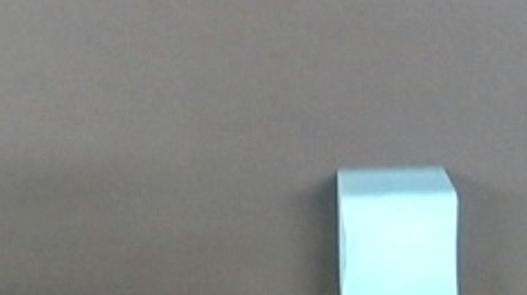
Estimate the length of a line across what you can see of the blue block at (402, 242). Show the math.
True size ≈ 5.9 cm
Edges: (338, 242), (457, 242)
Size in the image = 457 − 338 = 119 px
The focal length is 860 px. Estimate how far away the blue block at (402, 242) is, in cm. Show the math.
Depth = focal length × true size ÷ size in the image = 860 × 5.9 ÷ 119 = 42.6 cm
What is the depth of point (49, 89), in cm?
49.8
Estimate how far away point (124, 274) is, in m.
0.517
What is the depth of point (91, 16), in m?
0.487
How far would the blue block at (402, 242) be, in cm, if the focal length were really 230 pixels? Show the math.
Depth = focal length × true size ÷ size in the image = 230 × 5.9 ÷ 119 = 11.4 cm
